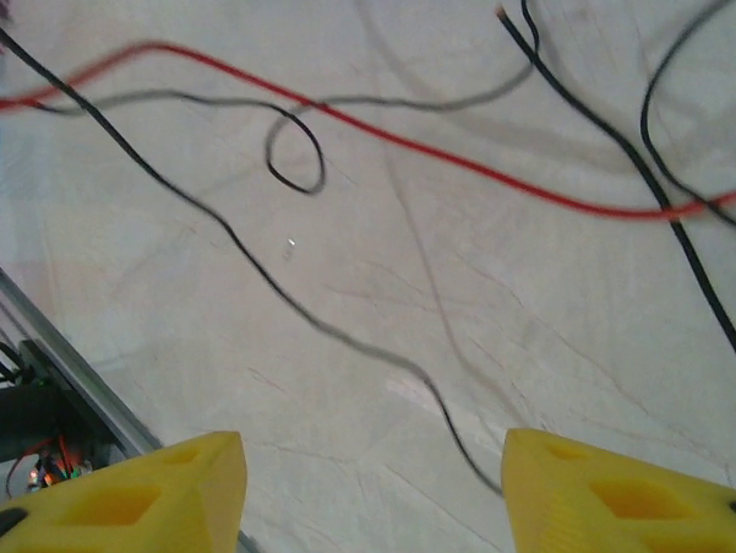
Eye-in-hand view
[request] What's the camera's distance to the point at (540, 85)?
[reply] 16.4cm
[request] Would you say the point at (315, 250) or the point at (66, 81) is farther from the camera?
[reply] The point at (66, 81)
[request] Which lies at the greater depth: the point at (88, 326) or the point at (230, 475)?
[reply] The point at (88, 326)
